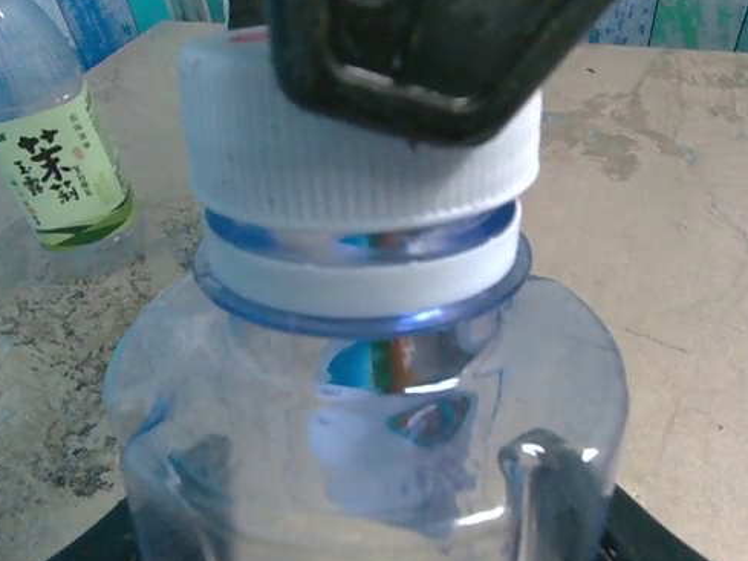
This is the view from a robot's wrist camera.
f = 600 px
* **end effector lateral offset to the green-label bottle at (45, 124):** 17.3 cm left
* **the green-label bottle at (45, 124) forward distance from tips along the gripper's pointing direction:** 23.4 cm
